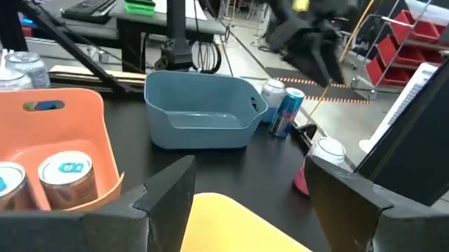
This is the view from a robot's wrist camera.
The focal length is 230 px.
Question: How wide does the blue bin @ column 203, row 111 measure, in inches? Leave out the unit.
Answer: 10.9

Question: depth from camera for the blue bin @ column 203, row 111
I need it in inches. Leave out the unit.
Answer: 26.5

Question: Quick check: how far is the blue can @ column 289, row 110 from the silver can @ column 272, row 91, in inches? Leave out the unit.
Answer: 2.9

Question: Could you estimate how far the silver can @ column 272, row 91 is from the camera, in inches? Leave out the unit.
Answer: 25.3

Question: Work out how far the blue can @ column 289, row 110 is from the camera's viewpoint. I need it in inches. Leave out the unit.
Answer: 24.2

